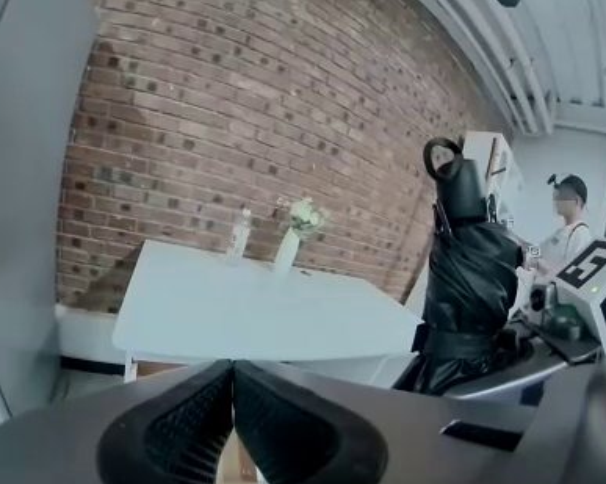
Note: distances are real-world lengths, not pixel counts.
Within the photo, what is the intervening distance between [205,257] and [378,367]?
2.513 feet

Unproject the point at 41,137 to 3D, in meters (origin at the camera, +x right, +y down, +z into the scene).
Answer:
(-0.621, -0.282, 0.324)

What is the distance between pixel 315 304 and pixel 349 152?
0.747 metres

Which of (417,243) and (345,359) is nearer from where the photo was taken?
(345,359)

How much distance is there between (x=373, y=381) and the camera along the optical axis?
0.842 metres

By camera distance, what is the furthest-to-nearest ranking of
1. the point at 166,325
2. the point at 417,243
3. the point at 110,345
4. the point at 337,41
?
the point at 417,243
the point at 337,41
the point at 110,345
the point at 166,325

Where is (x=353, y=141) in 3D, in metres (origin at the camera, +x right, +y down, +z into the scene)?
(0.259, -0.483, 1.147)

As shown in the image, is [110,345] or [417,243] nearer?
[110,345]

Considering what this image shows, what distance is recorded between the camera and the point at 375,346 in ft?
2.332

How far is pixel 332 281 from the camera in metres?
1.189

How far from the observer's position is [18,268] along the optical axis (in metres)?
0.308

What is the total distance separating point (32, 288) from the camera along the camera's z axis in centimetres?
39.0

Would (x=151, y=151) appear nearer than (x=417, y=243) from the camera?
Yes

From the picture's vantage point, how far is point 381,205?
1385 millimetres

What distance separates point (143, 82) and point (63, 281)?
85.4 centimetres

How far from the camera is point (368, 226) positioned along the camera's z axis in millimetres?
1380

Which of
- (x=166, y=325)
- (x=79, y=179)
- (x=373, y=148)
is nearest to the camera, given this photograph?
(x=166, y=325)

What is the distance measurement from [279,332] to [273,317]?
0.226 feet

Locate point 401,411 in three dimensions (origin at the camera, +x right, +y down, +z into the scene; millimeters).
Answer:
(31, 48, 62)

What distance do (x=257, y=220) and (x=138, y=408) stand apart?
0.982 m

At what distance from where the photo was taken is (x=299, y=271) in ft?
3.744

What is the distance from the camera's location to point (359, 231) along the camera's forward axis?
53.12 inches

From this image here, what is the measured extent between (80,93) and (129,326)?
81.6 centimetres
